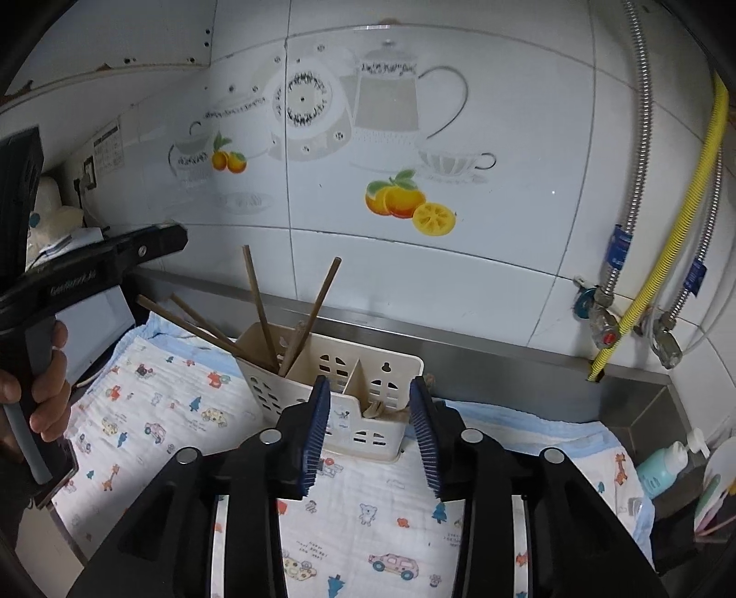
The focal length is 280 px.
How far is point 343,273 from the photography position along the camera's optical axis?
0.362 meters

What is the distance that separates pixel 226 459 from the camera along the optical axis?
0.227 ft

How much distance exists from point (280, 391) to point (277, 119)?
0.307 m

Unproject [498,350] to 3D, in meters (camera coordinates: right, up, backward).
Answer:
(0.169, -0.049, -0.336)

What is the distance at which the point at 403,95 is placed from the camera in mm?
218

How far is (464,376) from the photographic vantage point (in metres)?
0.364

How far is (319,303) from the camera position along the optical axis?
28.3 cm

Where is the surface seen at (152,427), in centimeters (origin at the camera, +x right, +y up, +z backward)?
(-33.4, -17.7, -32.0)

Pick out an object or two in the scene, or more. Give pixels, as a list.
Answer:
- holder [368, 408]

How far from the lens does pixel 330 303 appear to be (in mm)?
395

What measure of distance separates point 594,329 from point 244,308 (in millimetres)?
473

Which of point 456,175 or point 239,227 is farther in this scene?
point 239,227

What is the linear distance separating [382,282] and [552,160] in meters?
0.248

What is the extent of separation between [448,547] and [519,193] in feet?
1.283

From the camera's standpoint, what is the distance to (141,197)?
38.2cm

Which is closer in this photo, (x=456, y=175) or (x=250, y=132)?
(x=456, y=175)

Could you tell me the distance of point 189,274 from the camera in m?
0.456

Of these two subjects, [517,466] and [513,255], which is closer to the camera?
[517,466]
